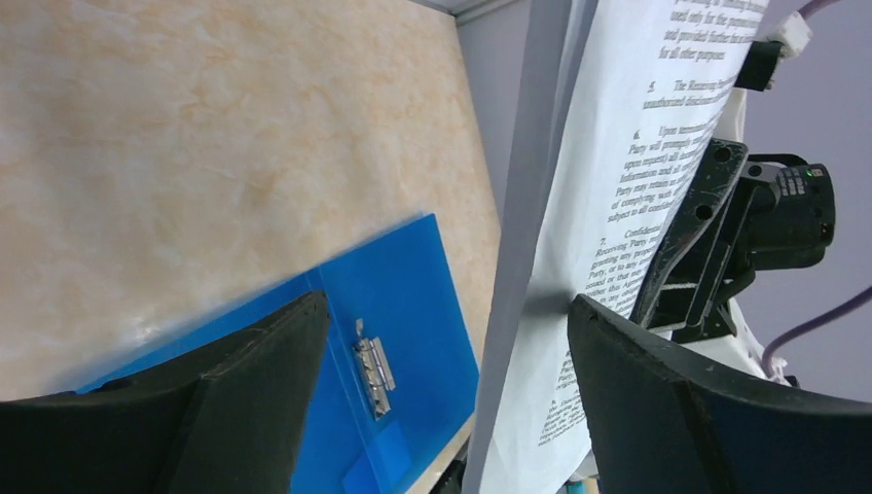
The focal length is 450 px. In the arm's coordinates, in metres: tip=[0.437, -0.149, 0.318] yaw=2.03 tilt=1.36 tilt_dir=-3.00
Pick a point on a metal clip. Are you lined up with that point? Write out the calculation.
Metal clip: at (376, 376)
Going straight down, the gripper lands at: (443, 304)
Gap right in the image ~ 0.307 m (measured in the arm's xy plane; from this camera angle, the point appears left of the landing spot)
Gap up in the image ~ -0.008 m
Image right, in the arm's axes = (cos(yaw), sin(yaw)) = (cos(2.03), sin(2.03)) = (-0.443, 0.896)
Image up, in the arm's axes = (-sin(yaw), cos(yaw)) = (-0.896, -0.443)
Move = gap right * image right + gap up * image up = 0.307 * (-0.443, 0.896) + (-0.008) * (-0.896, -0.443) = (-0.129, 0.279) m
Target = tip + move = (0.437, -0.149) + (-0.129, 0.279) = (0.308, 0.130) m
Distance to move = sqrt((-0.129)**2 + 0.279**2) = 0.307 m
Lined up (within 0.02 m)? 0.307 >= 0.02, so no
